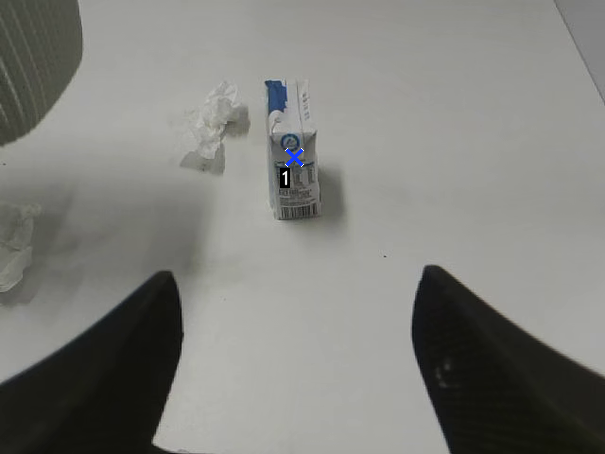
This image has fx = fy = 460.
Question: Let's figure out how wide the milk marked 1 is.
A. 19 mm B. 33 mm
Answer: B

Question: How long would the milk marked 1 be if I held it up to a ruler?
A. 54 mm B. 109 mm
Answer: B

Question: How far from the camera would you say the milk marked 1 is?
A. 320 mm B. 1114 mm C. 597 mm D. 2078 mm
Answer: A

